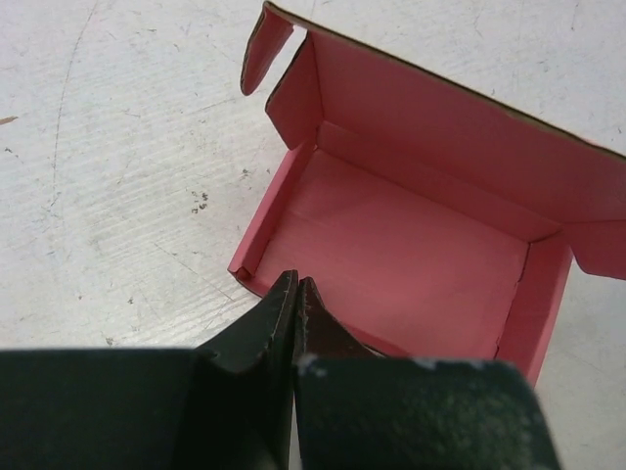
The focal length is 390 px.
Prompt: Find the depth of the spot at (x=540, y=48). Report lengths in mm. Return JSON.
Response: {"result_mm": 222}

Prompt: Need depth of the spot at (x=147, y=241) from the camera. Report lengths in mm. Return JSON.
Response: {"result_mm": 183}

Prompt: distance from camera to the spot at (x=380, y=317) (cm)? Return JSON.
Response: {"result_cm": 17.8}

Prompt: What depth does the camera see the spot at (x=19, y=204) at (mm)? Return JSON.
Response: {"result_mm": 184}

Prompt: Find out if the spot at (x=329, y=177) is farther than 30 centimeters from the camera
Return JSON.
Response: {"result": false}

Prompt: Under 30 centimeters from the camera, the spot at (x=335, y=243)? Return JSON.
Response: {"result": true}

